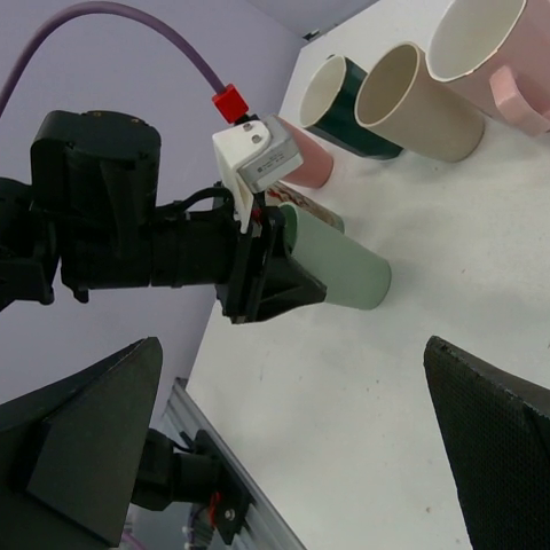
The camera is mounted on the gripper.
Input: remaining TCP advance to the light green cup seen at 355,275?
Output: 20.5 cm or so.
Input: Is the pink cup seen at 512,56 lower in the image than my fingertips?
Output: No.
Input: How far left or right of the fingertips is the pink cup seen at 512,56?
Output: It comes to 14.1 cm to the right.
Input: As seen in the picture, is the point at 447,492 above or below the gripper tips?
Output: The point at 447,492 appears below the gripper tips in the picture.
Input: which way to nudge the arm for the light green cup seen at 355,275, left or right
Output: Right, no doubt.
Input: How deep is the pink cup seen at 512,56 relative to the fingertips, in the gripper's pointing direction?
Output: Around 21.2 cm forward.
